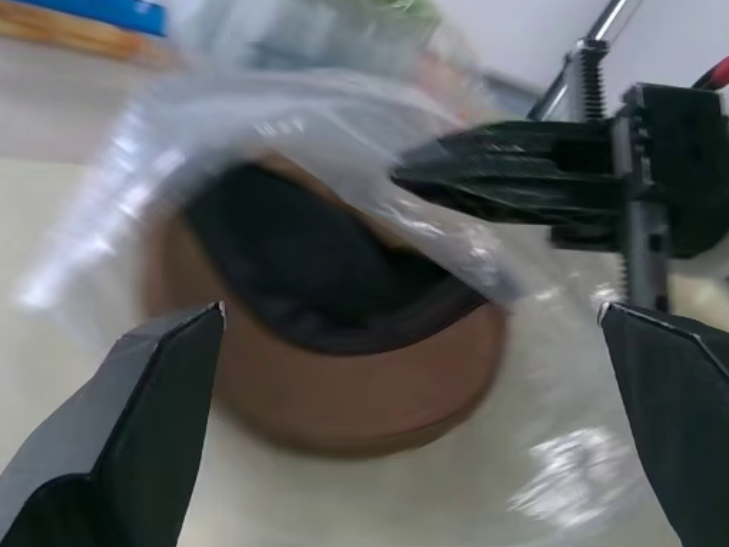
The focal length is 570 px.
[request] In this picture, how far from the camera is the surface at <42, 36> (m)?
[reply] 0.344 m.
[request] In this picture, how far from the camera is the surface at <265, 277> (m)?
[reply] 0.250 m.
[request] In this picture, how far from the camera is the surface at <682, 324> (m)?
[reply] 0.084 m.
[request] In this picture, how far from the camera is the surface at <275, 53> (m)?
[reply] 0.426 m.
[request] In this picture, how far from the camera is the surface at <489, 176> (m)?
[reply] 0.176 m.
